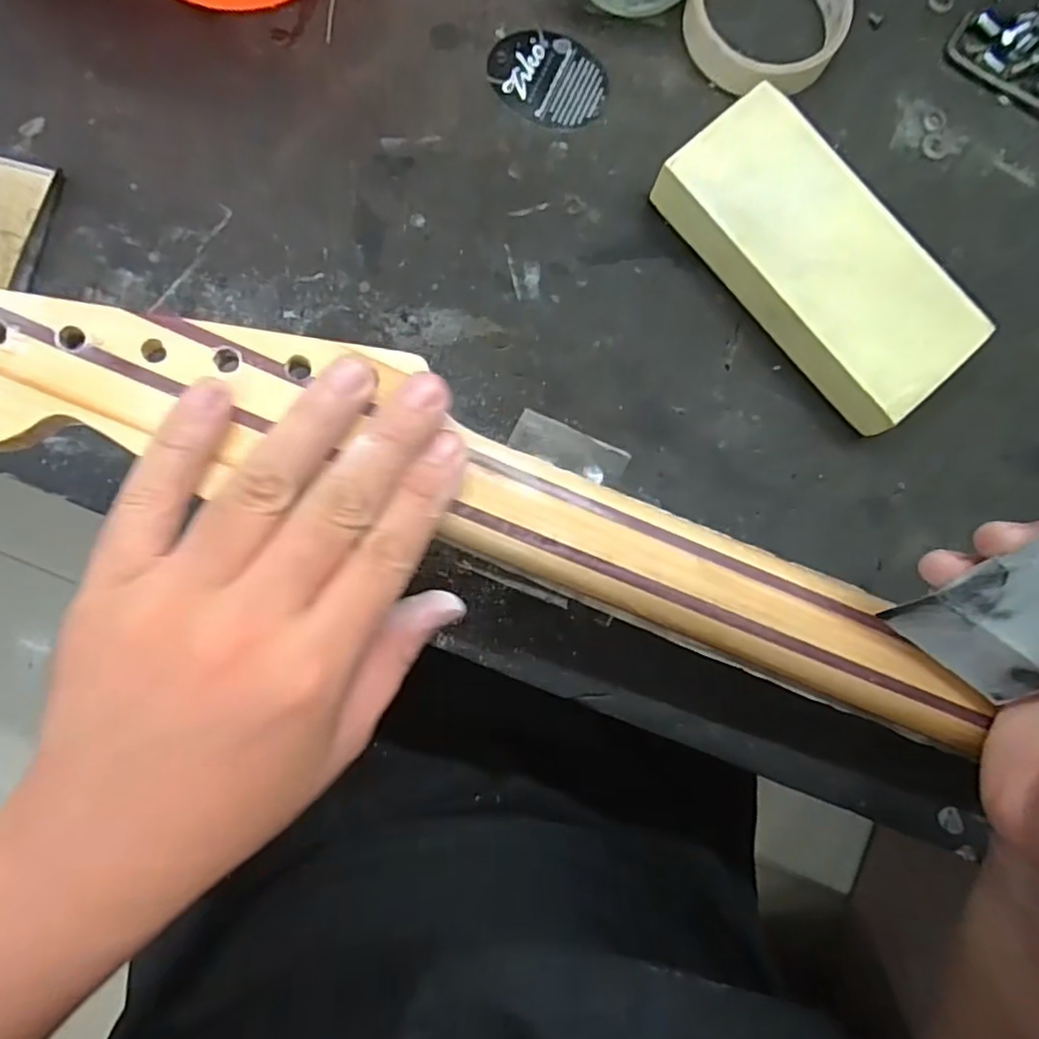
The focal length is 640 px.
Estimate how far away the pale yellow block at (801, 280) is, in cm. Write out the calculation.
Edge pixels: (700, 132), (936, 391)
Real size ≈ 17.8 cm
Size in pixels = sqrt((936 - 700)^2 + (391 - 132)^2) = 350 px
Distance from the camera = focal length * real size / size in pixels = 640 * 17.8 / 350 = 32.5 cm
